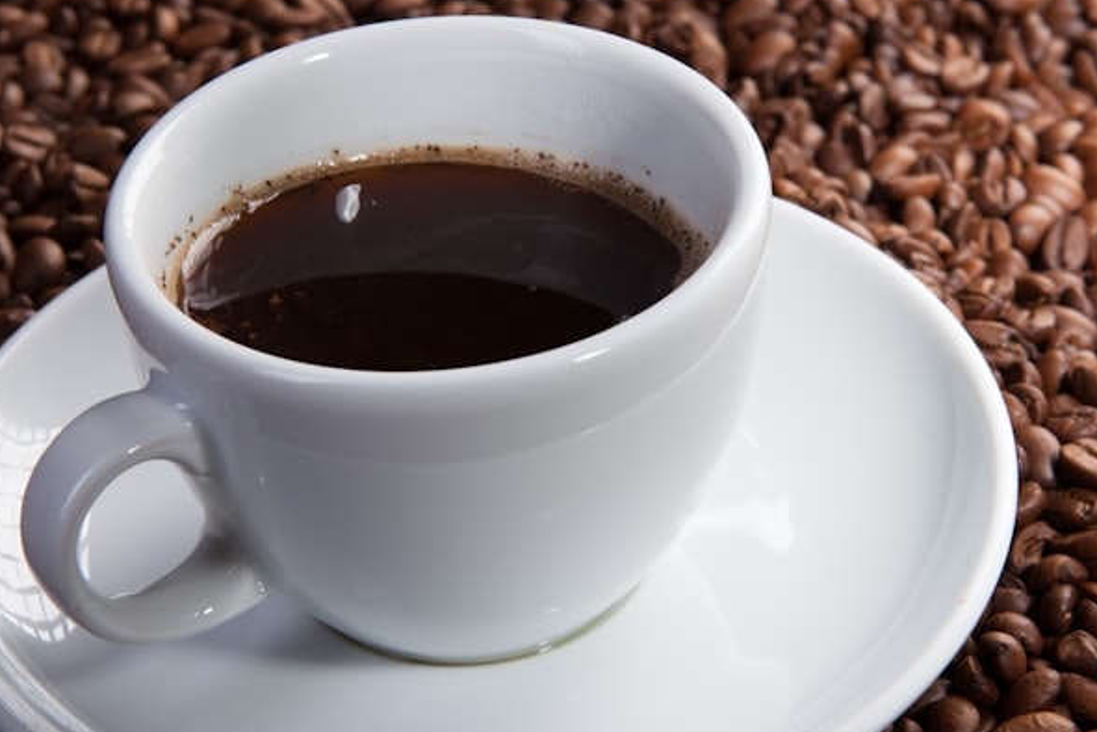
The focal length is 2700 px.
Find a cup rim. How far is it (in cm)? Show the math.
Location: (492, 372)
Edges: (108, 249), (771, 188)
Apparent span = √((771 − 108)² + (249 − 188)²) = 666 px
Physical span ≈ 8.3 cm
Distance = focal length × physical span ÷ apparent span = 2700 × 8.3 ÷ 666 = 33.6 cm
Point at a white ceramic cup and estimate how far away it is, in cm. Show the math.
Location: (418, 446)
Edges: (73, 614), (747, 123)
Apparent span = √((747 − 73)² + (614 − 123)²) = 834 px
Physical span ≈ 10.7 cm
Distance = focal length × physical span ÷ apparent span = 2700 × 10.7 ÷ 834 = 34.6 cm
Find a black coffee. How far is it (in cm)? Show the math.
Location: (433, 262)
Edges: (180, 281), (696, 244)
Apparent span = √((696 − 180)² + (281 − 244)²) = 517 px
Physical span ≈ 7.1 cm
Distance = focal length × physical span ÷ apparent span = 2700 × 7.1 ÷ 517 = 37.1 cm
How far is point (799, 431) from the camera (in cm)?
39.2
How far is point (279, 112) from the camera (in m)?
0.374
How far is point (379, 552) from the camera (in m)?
0.342
